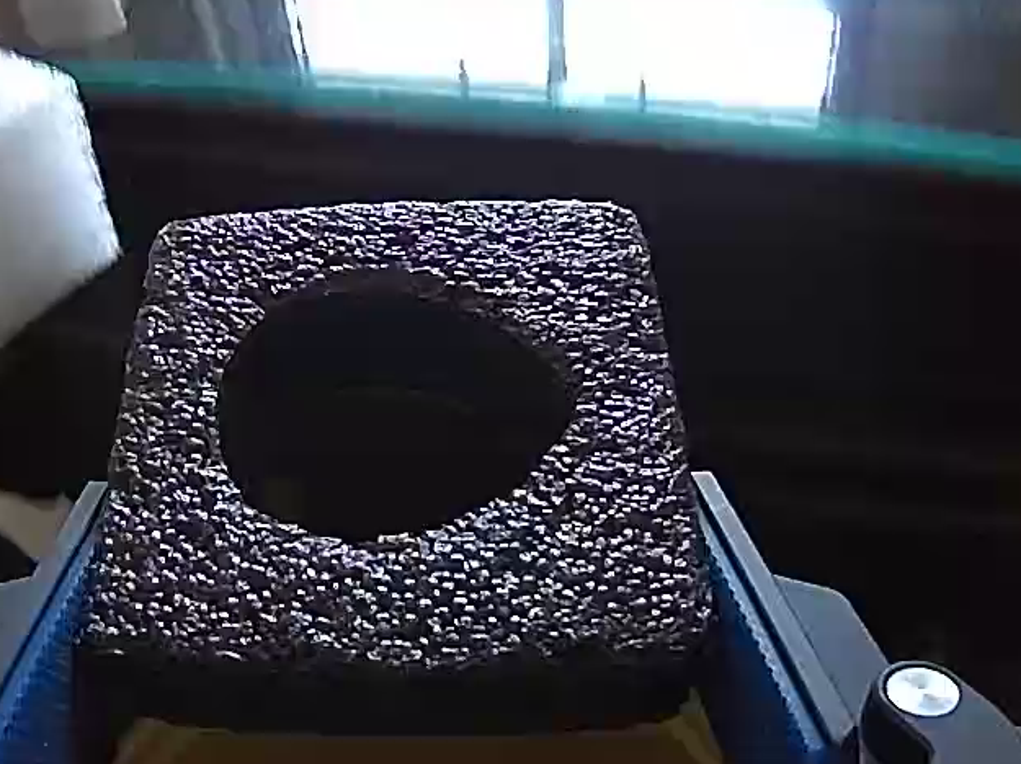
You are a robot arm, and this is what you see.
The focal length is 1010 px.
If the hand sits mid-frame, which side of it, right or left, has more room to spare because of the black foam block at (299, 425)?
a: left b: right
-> b
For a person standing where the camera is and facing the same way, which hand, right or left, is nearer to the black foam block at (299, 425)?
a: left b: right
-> a
